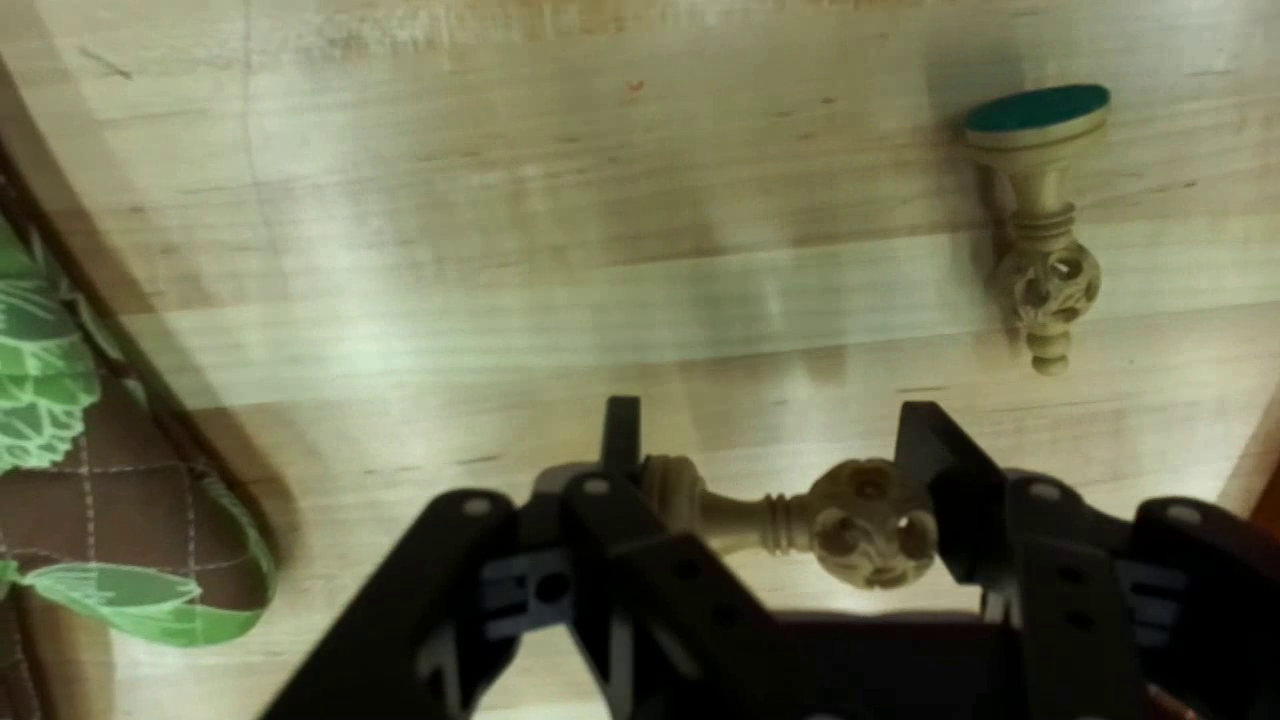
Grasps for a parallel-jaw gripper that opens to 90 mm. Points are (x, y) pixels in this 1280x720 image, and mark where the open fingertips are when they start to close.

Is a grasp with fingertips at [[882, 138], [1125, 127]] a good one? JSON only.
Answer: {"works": true}

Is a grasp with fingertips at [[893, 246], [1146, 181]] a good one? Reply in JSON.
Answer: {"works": true}

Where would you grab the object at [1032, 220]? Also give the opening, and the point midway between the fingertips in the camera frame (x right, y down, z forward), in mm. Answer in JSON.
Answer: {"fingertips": [[947, 252], [1106, 225]], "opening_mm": 39, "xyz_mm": [93, -29, 176]}

